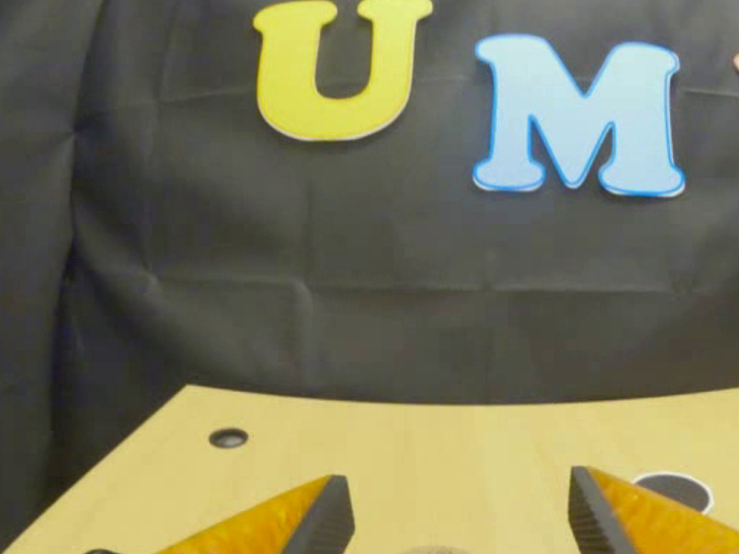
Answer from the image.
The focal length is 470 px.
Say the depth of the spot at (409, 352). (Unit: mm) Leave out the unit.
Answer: 854
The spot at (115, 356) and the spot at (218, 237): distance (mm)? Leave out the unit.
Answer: 436
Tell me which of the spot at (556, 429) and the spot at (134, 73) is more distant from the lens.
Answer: spot at (134, 73)
